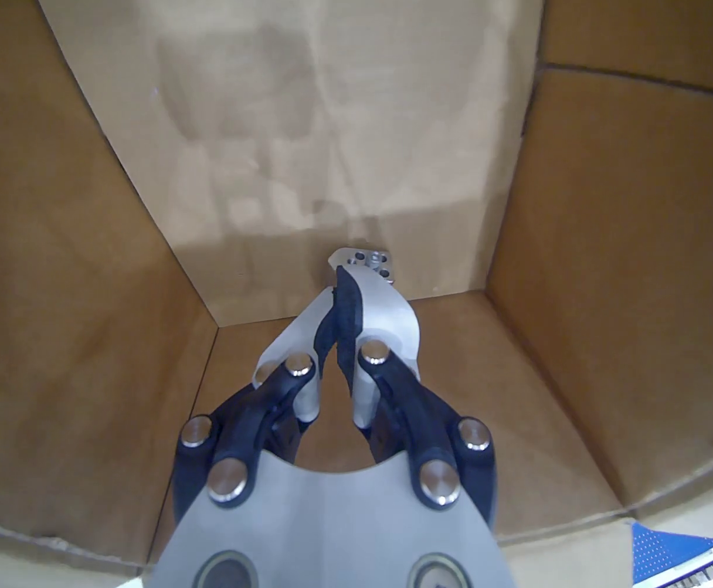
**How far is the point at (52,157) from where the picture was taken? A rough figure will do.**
about 10 centimetres

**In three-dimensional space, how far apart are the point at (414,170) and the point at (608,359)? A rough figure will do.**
about 13 centimetres

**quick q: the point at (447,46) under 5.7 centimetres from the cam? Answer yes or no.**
no

